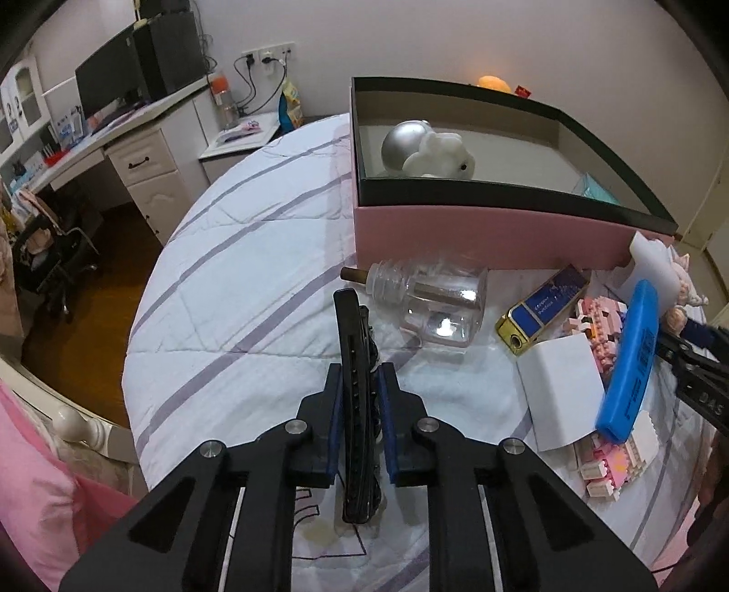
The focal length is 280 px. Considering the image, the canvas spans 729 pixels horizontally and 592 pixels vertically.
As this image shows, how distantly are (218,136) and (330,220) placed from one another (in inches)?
45.09

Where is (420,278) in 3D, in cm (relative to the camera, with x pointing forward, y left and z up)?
(13.4, -3.0, 1.1)

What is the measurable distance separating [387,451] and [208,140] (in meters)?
1.268

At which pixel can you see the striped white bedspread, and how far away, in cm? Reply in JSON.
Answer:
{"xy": [237, 291], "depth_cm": 14.6}

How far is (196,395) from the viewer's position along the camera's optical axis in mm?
112

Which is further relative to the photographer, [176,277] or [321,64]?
[321,64]

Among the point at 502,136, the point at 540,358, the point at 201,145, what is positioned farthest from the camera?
the point at 201,145

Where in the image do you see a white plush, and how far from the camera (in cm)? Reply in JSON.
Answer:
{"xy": [439, 157], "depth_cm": 14.9}

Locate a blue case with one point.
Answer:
(630, 364)

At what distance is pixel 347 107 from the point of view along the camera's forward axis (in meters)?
1.053

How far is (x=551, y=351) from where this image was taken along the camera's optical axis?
104 mm

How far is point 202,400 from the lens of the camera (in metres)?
0.112

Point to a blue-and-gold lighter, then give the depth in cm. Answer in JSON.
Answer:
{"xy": [541, 310], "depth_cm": 12.3}

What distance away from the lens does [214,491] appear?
2.02 inches

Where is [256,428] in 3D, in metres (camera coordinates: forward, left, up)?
(0.105, 0.043, -0.055)

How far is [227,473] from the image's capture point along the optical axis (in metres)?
0.061

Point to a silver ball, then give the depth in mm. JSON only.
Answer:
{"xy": [403, 143], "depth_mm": 164}

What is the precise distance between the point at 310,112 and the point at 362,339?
131.7cm

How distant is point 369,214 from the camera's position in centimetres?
12.2

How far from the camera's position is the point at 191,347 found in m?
0.127

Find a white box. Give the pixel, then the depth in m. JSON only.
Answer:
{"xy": [562, 391], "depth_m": 0.093}
